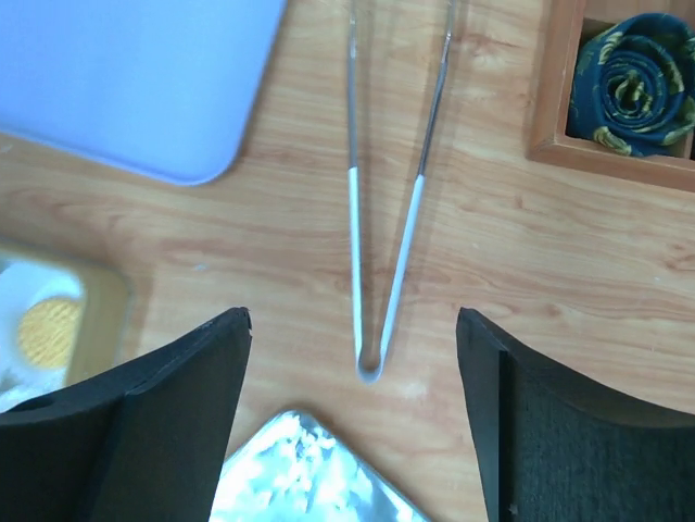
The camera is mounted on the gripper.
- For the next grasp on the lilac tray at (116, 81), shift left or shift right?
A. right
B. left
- B
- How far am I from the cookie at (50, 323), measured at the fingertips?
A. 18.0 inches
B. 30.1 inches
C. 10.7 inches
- C
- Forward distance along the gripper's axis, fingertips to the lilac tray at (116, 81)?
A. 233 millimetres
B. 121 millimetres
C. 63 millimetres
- A
